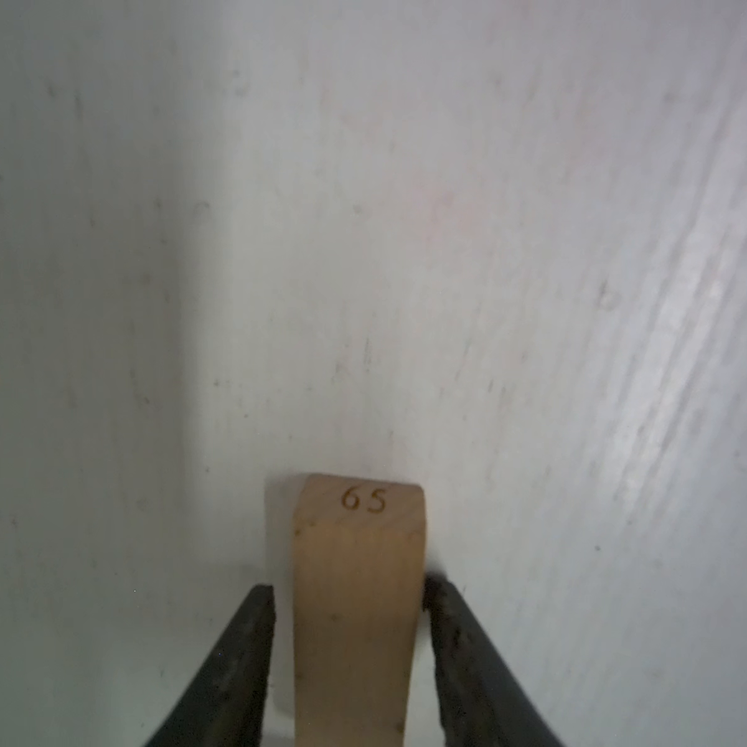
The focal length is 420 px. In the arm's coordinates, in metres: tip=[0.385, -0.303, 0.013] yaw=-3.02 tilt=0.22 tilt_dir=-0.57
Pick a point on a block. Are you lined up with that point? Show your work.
Block: pixel (360, 520)
Going straight down, the gripper lands at: (358, 604)
Gap right in the image ~ 0.003 m
Gap up in the image ~ 0.029 m
Image right, in the arm's axes = (cos(yaw), sin(yaw)) = (cos(-3.02), sin(-3.02)) = (-0.993, -0.121)
Image up, in the arm's axes = (-sin(yaw), cos(yaw)) = (0.121, -0.993)
Move = gap right * image right + gap up * image up = 0.003 * (-0.993, -0.121) + 0.029 * (0.121, -0.993) = (0.001, -0.029) m
New position = tip + move = (0.385, -0.303) + (0.001, -0.029) = (0.386, -0.332) m
Length of the move = sqrt(0.001**2 + (-0.029)**2) = 0.029 m
Lined up (within 0.02 m)? 0.029 >= 0.02, so no
